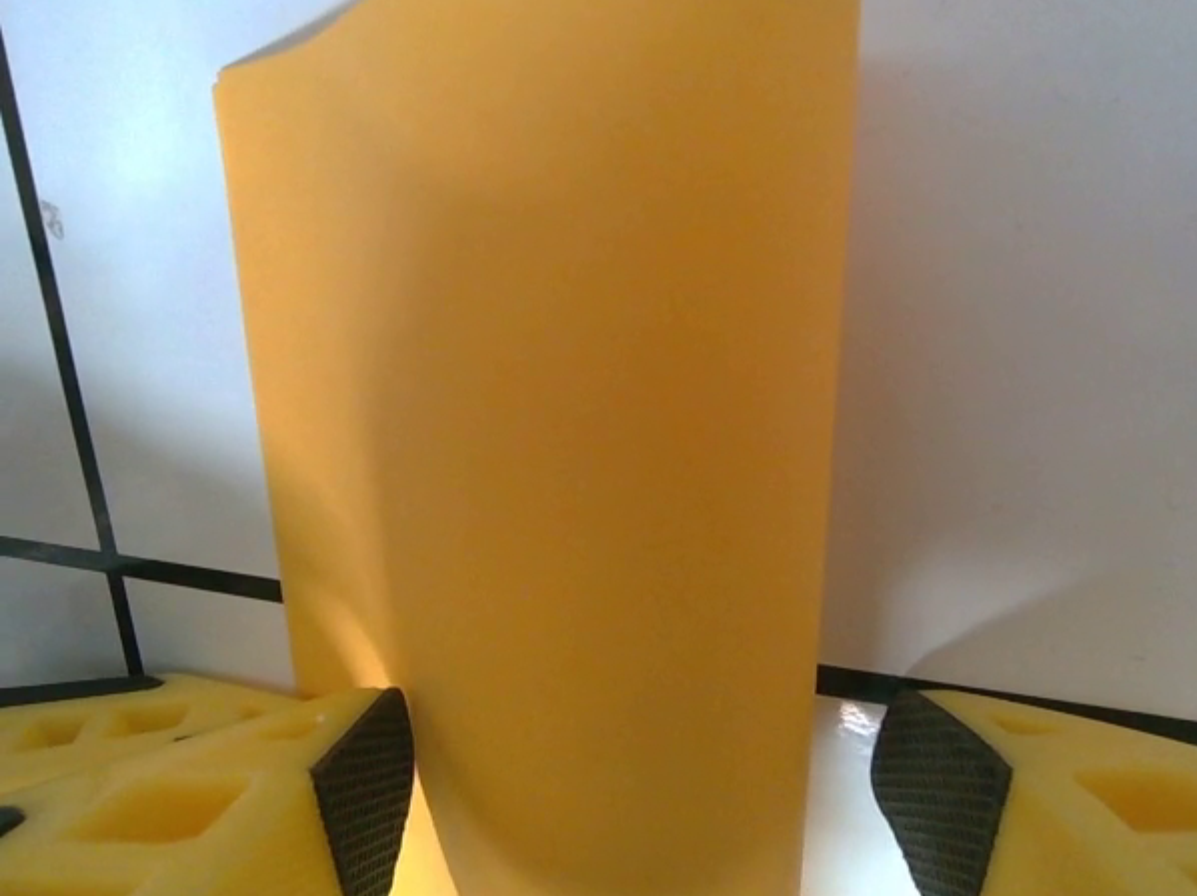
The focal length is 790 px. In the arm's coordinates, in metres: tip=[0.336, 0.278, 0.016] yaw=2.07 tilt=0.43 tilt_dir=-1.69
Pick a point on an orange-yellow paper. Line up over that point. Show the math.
Orange-yellow paper: at (541, 193)
Going straight down, the gripper lands at: (657, 724)
Offset right in the picture ≈ -0.010 m
Offset up in the picture ≈ 0.060 m
Picture right, in the arm's axes = (cos(yaw), sin(yaw)) = (cos(2.07), sin(2.07)) = (-0.479, 0.878)
Picture up, in the arm's axes = (-sin(yaw), cos(yaw)) = (-0.878, -0.479)
Move = offset right · picture right + offset up · picture up = -0.010 · (-0.479, 0.878) + 0.060 · (-0.878, -0.479) = (-0.048, -0.038) m
Target = tip + move = (0.336, 0.278) + (-0.048, -0.038) = (0.288, 0.240) m
Distance to move = √((-0.048)² + (-0.038)²) = 0.061 m
Lined up before moving (within 0.02 m)? 0.061 ≥ 0.02, so no
